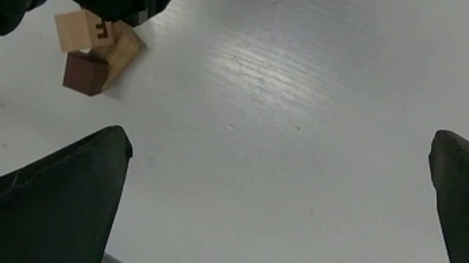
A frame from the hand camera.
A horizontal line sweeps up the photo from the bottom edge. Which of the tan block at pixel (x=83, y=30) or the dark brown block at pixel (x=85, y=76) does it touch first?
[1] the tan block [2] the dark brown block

2

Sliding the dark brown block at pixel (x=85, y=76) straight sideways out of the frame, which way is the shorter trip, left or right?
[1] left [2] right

1

